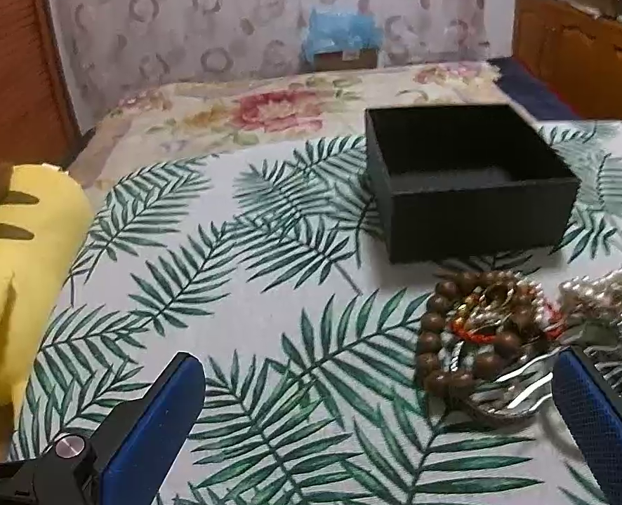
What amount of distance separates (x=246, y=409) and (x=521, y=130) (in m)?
0.287

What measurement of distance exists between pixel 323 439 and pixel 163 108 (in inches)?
50.25

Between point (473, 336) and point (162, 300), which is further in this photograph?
point (162, 300)

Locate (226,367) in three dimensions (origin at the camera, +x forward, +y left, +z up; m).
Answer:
(0.233, 0.048, -0.064)

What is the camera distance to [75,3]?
65.81 inches

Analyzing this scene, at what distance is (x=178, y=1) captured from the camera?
1773 millimetres

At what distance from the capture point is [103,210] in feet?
1.218

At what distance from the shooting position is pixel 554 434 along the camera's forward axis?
0.570ft

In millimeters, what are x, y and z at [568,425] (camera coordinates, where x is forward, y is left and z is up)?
(91, -65, -47)

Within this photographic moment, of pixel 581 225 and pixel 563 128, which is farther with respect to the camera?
pixel 563 128

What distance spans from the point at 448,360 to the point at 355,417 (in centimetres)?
5.8

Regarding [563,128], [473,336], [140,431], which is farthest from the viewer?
[563,128]

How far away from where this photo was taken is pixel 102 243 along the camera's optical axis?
13.12 inches

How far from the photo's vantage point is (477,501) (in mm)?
158

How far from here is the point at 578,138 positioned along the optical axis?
1.261 ft

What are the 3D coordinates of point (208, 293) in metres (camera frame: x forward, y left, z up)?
(0.278, 0.067, -0.027)

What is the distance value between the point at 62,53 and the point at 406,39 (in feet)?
6.008

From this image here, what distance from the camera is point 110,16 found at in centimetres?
175.5

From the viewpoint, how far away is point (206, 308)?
268mm

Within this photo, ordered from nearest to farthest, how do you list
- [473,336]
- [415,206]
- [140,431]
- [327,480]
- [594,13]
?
1. [140,431]
2. [327,480]
3. [473,336]
4. [415,206]
5. [594,13]

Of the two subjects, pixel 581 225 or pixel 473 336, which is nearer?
pixel 473 336

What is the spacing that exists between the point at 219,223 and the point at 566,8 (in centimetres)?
201.4

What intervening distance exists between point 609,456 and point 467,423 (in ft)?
0.418
